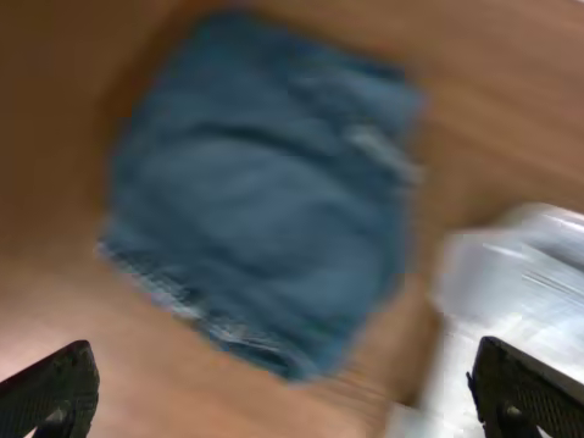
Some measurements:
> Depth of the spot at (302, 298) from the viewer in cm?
~29.3 cm
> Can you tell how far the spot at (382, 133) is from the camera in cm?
~31.6 cm
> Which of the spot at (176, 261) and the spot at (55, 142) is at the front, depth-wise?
the spot at (176, 261)
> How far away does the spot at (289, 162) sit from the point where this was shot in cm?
~30.2 cm
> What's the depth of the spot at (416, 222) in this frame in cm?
~35.5 cm
